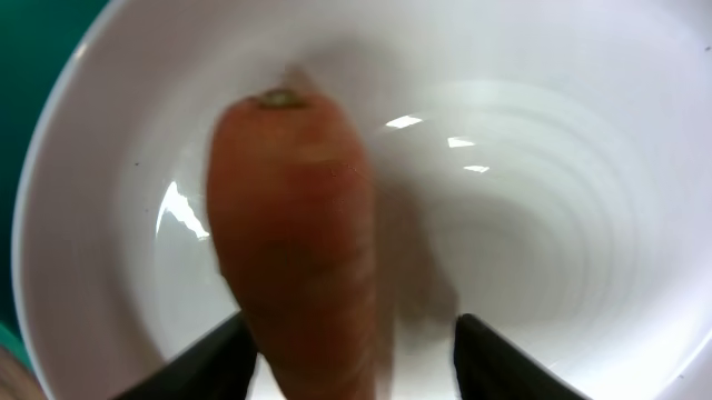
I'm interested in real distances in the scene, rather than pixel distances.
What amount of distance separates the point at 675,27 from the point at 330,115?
0.070 metres

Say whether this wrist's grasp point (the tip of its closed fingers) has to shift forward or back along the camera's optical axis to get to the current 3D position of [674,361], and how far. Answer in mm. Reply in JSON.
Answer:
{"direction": "forward", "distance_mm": 18}

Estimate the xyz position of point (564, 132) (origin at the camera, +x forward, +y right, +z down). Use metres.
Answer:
(0.081, 0.047, -0.015)

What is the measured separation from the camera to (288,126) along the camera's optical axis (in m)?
0.069

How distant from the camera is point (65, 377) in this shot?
76 millimetres

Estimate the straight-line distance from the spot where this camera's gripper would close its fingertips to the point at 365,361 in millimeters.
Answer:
11

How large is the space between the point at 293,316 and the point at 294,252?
0.017 meters

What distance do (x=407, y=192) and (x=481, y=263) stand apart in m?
0.029

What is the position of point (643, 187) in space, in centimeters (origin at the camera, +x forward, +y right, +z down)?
(8.9, 7.1, -0.3)

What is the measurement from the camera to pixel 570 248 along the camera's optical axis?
0.095 metres

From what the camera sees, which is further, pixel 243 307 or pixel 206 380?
pixel 243 307

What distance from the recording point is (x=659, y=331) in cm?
10.9

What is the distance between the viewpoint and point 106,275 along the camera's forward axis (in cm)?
7.7

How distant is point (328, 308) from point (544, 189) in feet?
0.193

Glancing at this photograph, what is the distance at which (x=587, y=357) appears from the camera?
0.111m

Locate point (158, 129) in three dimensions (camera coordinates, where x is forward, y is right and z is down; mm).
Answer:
(69, -38, -14)

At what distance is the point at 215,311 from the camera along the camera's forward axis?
88 millimetres

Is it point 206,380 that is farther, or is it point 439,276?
point 439,276

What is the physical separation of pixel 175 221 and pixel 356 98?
0.153ft

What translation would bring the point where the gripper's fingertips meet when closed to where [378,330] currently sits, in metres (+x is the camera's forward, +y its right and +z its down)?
(0.001, 0.007, 0.001)

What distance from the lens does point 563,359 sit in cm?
11.1

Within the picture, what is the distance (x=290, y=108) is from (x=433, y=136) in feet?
0.102

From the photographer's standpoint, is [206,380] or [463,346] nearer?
[206,380]

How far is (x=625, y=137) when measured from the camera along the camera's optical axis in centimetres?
8.3

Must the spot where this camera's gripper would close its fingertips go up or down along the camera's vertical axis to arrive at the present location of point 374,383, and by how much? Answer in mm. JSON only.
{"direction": "down", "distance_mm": 20}
